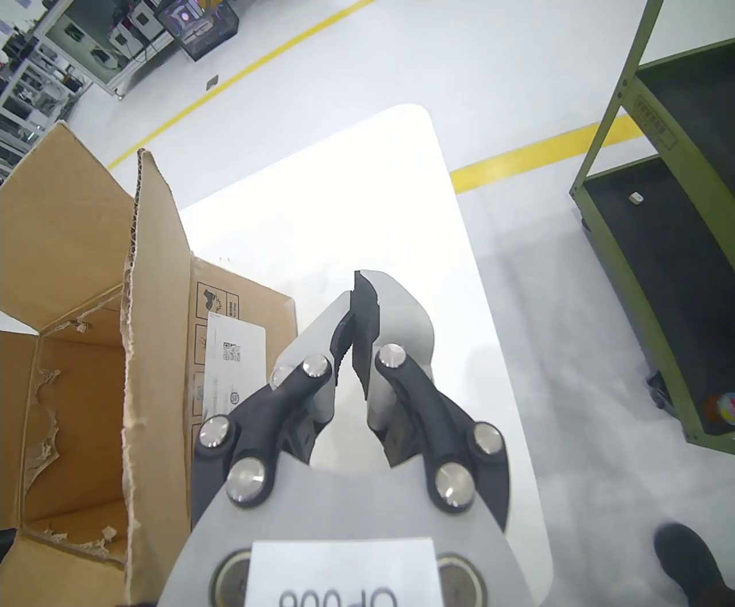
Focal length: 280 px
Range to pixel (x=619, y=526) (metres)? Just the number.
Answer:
0.59
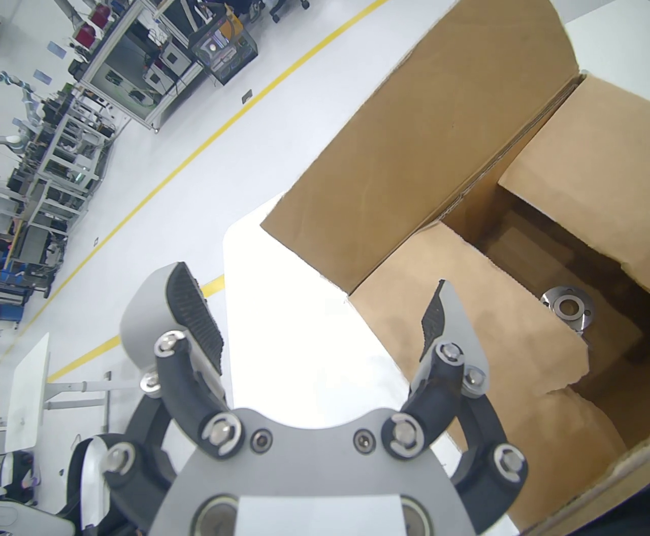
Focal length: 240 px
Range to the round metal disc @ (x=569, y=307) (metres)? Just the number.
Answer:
0.28
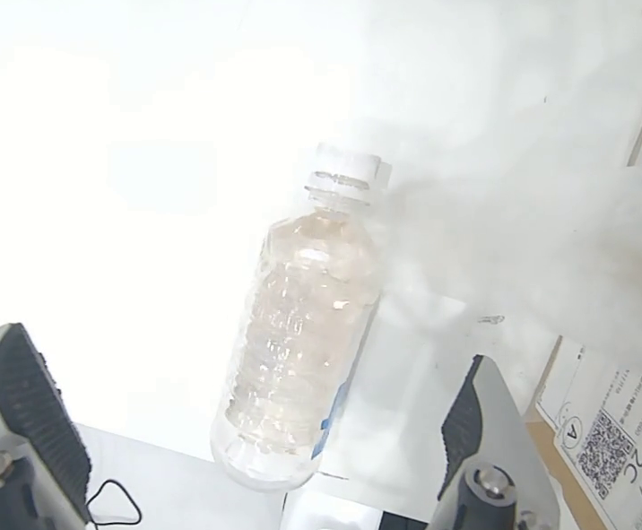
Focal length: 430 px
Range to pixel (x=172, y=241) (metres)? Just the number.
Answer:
0.26
